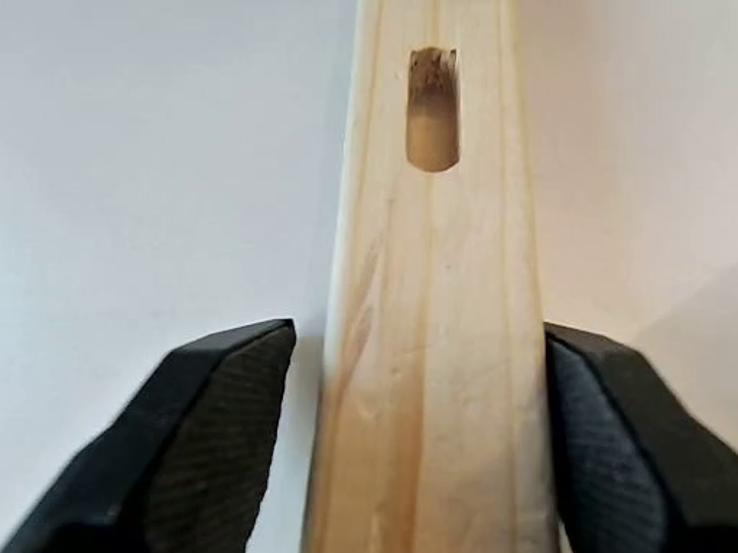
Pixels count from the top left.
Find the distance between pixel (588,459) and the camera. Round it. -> 0.06 m from the camera.
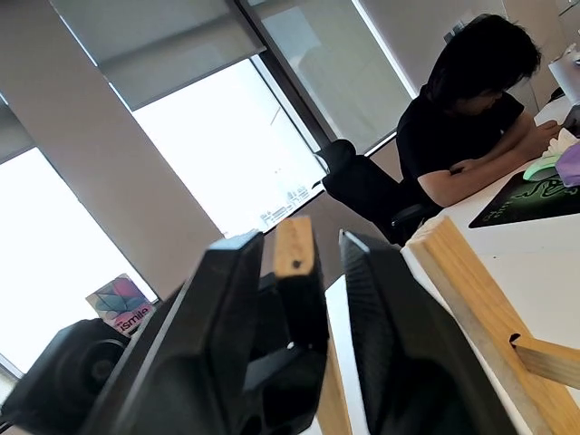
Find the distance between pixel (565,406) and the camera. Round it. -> 0.18 m from the camera.
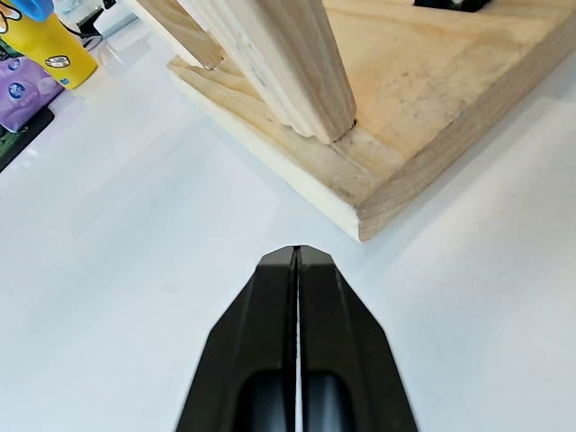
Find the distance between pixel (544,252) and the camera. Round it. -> 0.10 m from the camera.
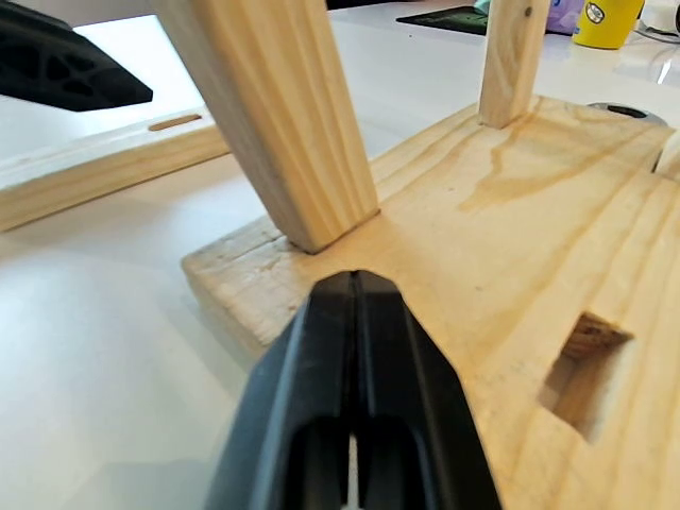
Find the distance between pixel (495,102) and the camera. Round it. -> 0.19 m from the camera.
